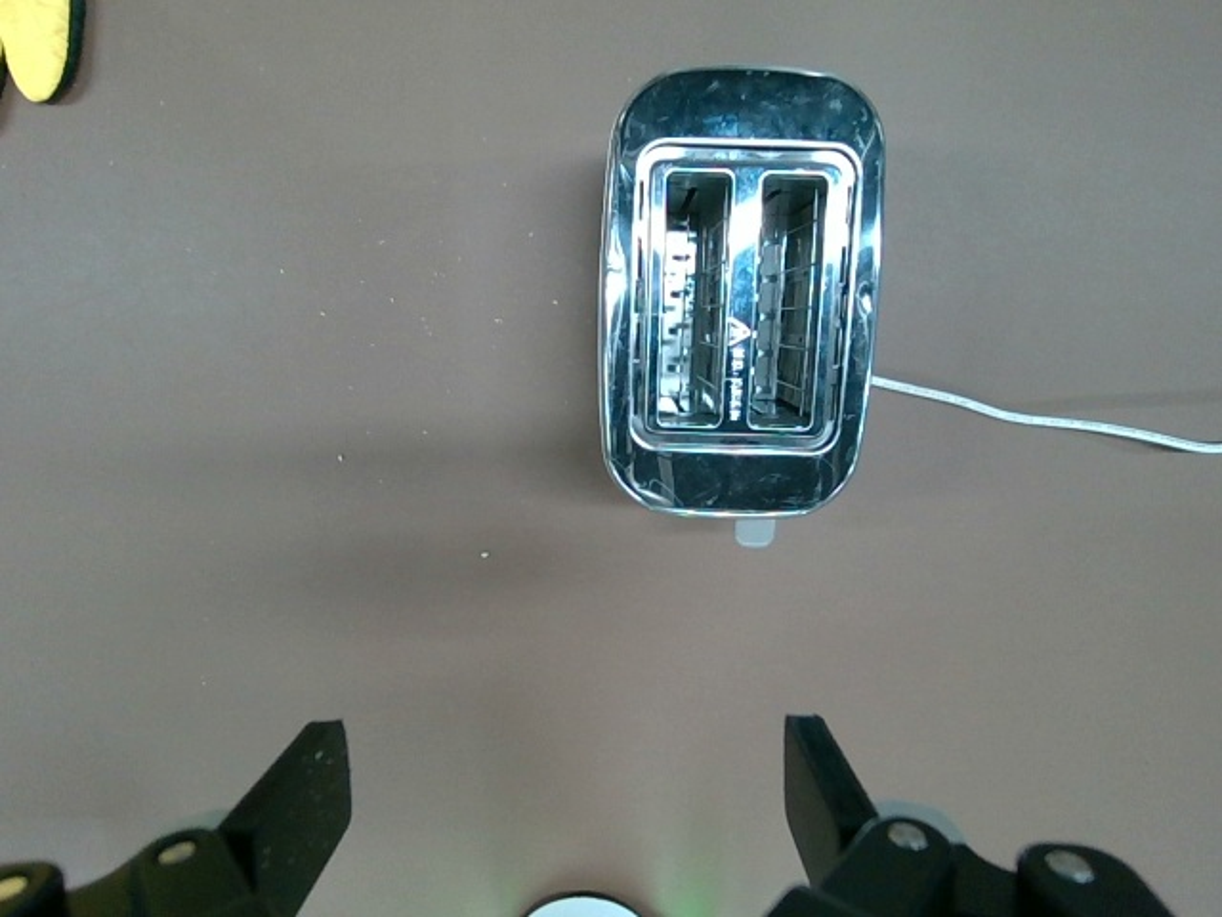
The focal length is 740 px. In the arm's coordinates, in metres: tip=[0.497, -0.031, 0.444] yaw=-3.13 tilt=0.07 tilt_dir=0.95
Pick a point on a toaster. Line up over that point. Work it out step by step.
Toaster: pixel (745, 289)
Spot straight below the gripper: (619, 440)
Error right in the picture ≈ 0.076 m
Error up in the picture ≈ 0.110 m
Picture right, in the arm's axes = (cos(yaw), sin(yaw)) = (cos(-3.13), sin(-3.13)) = (-1.000, -0.012)
Picture up, in the arm's axes = (-sin(yaw), cos(yaw)) = (0.012, -1.000)
Move = error right · picture right + error up · picture up = 0.076 · (-1.000, -0.012) + 0.110 · (0.012, -1.000) = (-0.075, -0.111) m
New position = tip + move = (0.497, -0.031) + (-0.075, -0.111) = (0.422, -0.142) m
Length of the move = √((-0.075)² + (-0.111)²) = 0.134 m
Already lined up (within 0.02 m)? 0.134 ≥ 0.02, so no
